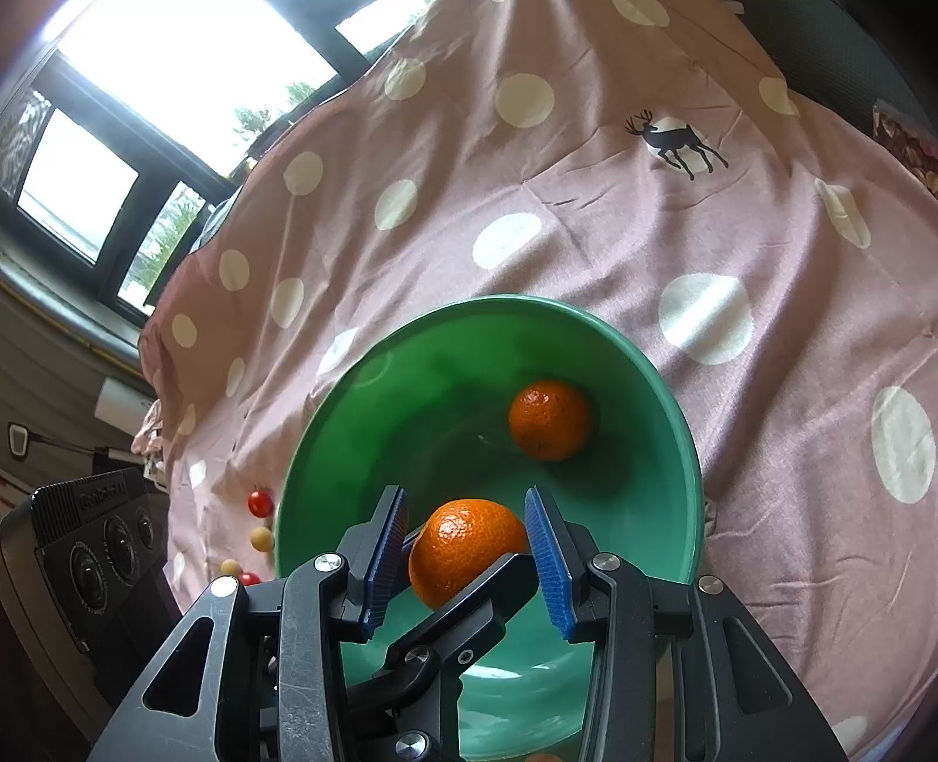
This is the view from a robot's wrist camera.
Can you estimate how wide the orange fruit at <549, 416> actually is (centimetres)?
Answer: Around 4.2 cm.
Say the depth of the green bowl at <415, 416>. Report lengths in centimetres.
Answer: Around 23.2 cm.
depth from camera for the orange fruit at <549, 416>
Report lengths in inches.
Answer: Around 6.6 in.
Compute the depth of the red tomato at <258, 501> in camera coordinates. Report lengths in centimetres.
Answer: Around 31.8 cm.
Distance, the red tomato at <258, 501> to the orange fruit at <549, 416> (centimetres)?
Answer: Around 31.0 cm.
